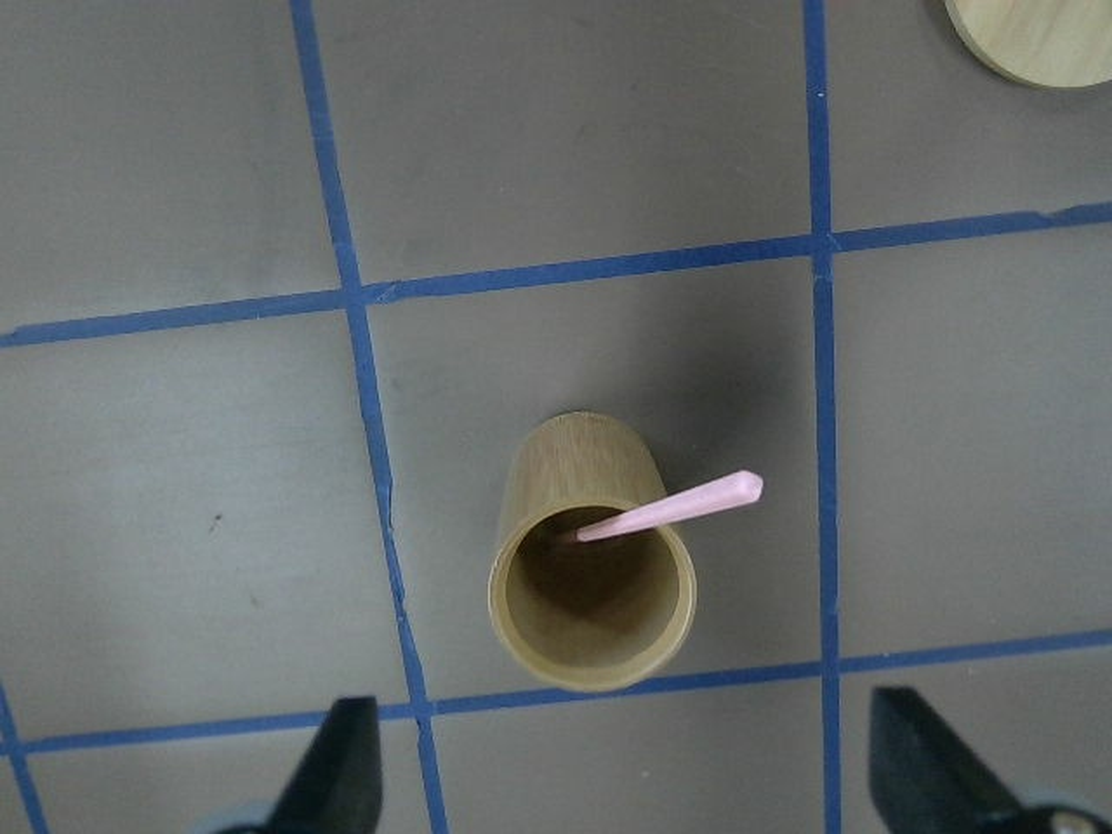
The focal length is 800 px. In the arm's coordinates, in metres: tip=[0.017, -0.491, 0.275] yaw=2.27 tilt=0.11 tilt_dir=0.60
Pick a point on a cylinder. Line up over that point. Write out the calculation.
Cylinder: pixel (593, 615)
Spot straight below the gripper: (595, 484)
Offset right in the image ≈ -0.001 m
Offset up in the image ≈ -0.076 m
Image right, in the arm's axes = (cos(yaw), sin(yaw)) = (cos(2.27), sin(2.27)) = (-0.644, 0.765)
Image up, in the arm's axes = (-sin(yaw), cos(yaw)) = (-0.765, -0.644)
Move = offset right × image right + offset up × image up = -0.001 × (-0.644, 0.765) + (-0.076) × (-0.765, -0.644) = (0.059, 0.048) m
New position = tip + move = (0.017, -0.491) + (0.059, 0.048) = (0.076, -0.443) m
Distance to move = √(0.059² + 0.048²) = 0.076 m
Lined up to begin with (within 0.02 m)? 0.076 ≥ 0.02, so no
